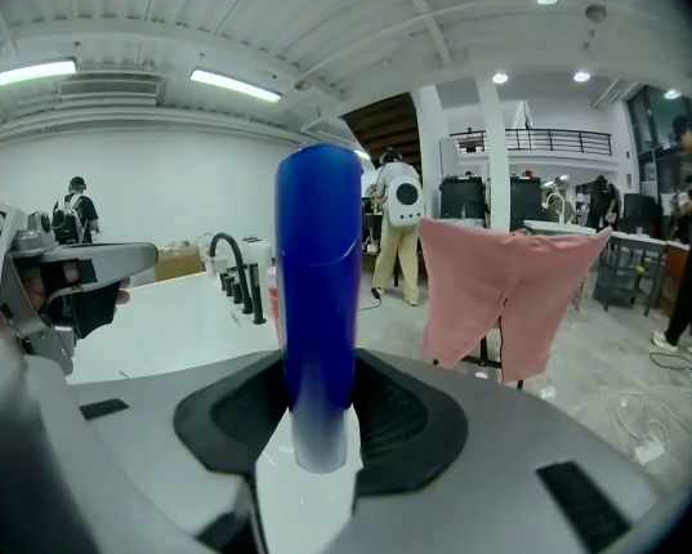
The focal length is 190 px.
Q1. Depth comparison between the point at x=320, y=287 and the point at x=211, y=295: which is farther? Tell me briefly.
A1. Probably the point at x=211, y=295.

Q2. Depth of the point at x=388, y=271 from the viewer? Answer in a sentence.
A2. The camera is 6.5 ft from the point at x=388, y=271.

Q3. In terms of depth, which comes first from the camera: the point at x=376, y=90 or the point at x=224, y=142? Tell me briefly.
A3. Looks like the point at x=376, y=90.

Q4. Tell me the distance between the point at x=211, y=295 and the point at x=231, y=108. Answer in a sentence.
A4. It's about 11.1 ft.

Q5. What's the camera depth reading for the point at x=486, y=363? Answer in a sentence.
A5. That's 3.5 ft.

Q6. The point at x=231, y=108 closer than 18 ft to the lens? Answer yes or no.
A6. Yes.

